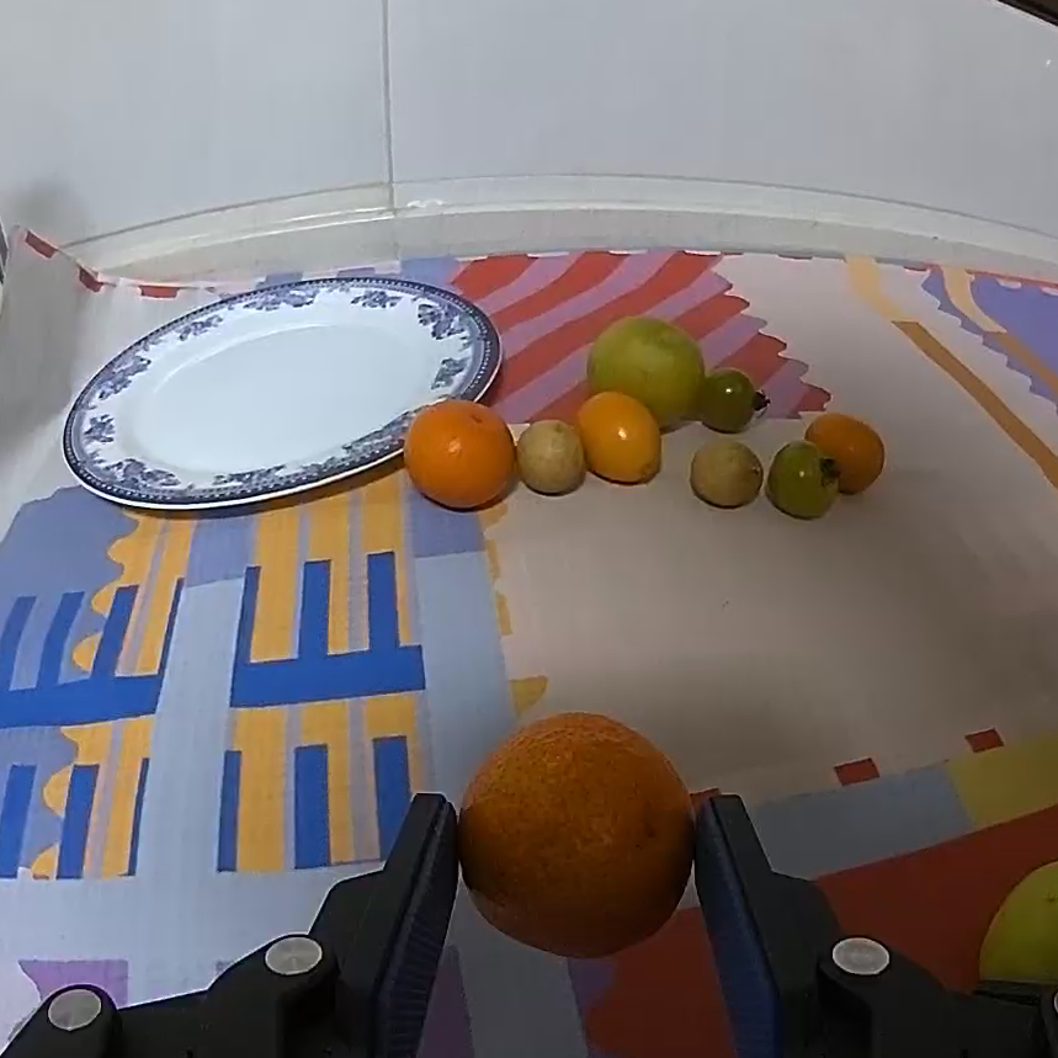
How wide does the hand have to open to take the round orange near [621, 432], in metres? 0.030 m
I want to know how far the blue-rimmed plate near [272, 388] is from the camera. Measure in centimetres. 33.9 cm
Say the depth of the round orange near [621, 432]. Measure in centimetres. 28.2 cm
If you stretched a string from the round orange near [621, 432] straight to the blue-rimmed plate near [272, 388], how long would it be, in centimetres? 18.1 cm
